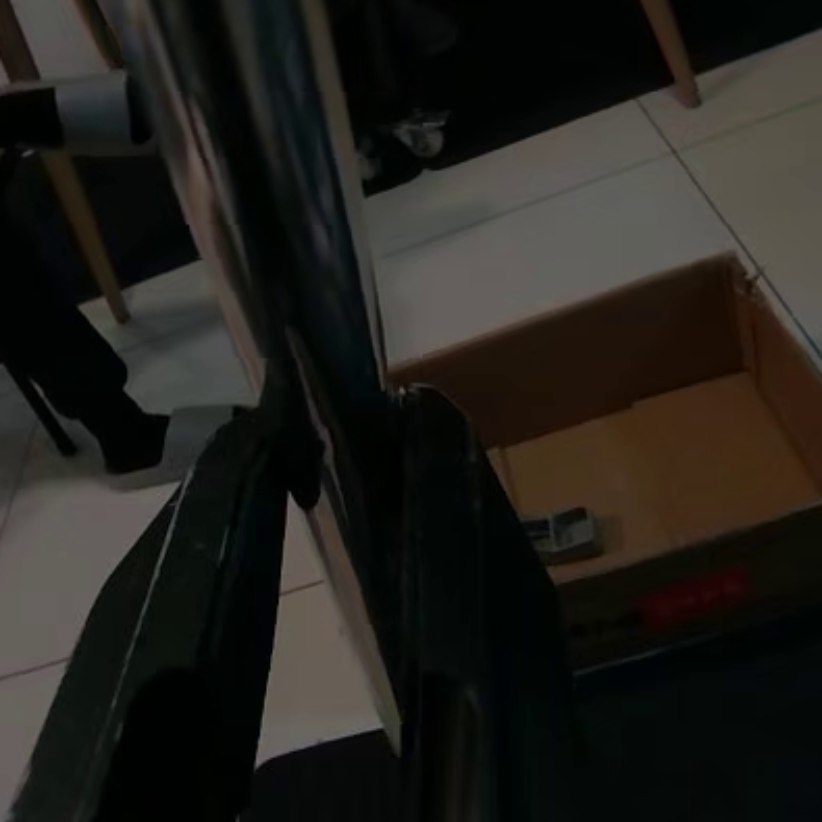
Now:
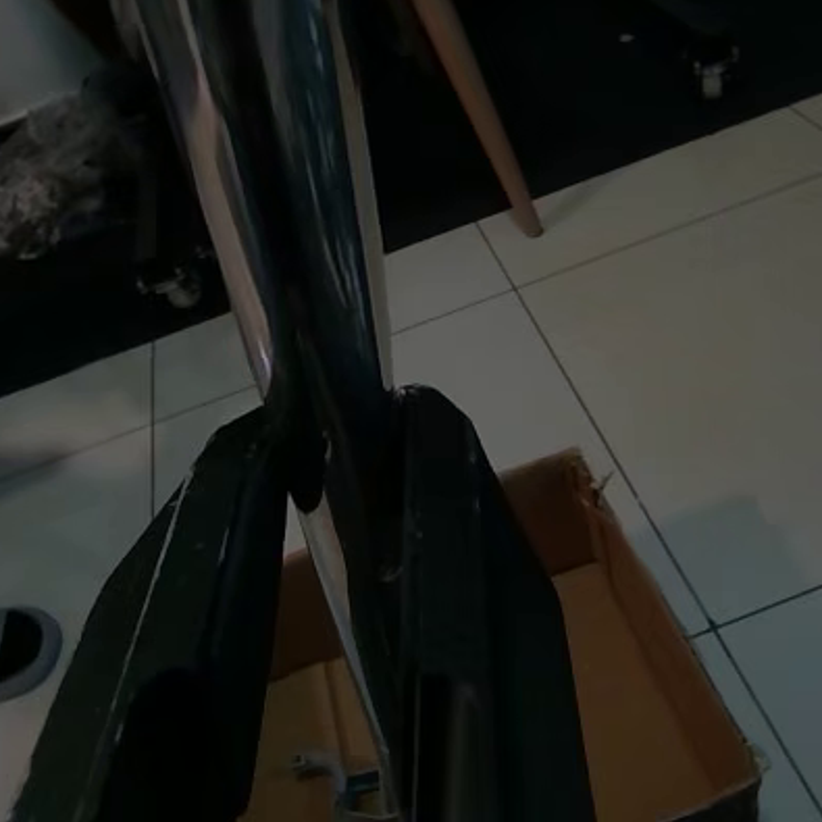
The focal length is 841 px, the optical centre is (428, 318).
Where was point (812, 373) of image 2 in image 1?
out of view
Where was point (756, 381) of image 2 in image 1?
out of view
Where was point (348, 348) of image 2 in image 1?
on the gripper
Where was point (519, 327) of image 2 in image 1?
[678, 183]
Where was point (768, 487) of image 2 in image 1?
out of view
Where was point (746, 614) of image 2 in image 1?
out of view
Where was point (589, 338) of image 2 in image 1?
[746, 189]
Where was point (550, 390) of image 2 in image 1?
[707, 232]
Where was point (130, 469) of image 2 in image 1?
hidden
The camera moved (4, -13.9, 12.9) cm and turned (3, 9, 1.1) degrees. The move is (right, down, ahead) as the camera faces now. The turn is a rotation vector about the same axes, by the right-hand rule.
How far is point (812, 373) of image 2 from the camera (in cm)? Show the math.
Match in image 1: out of view, so can't triangulate
Depth ~ 89.8 cm
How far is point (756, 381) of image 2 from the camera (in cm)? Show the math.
Match in image 1: out of view, so can't triangulate
Depth ~ 90.7 cm
